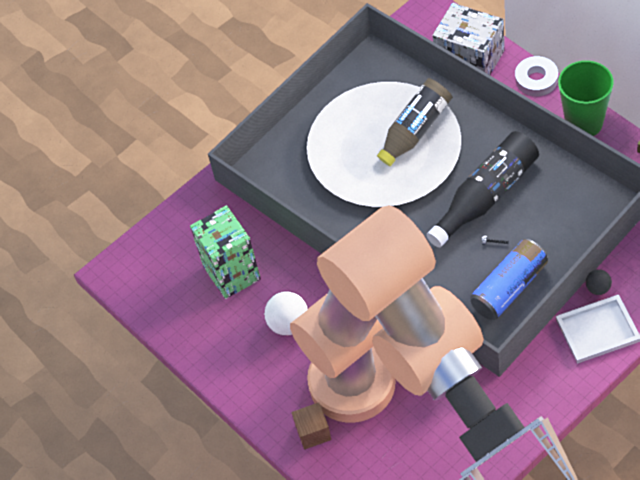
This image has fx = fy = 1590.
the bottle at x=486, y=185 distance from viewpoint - 8 feet
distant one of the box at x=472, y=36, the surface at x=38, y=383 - the surface at x=38, y=383
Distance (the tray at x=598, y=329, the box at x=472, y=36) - 2 feet
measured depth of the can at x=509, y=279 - 8 feet
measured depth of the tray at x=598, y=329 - 8 feet
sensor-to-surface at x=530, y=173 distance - 8 feet
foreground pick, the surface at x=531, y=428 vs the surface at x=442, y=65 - the surface at x=531, y=428
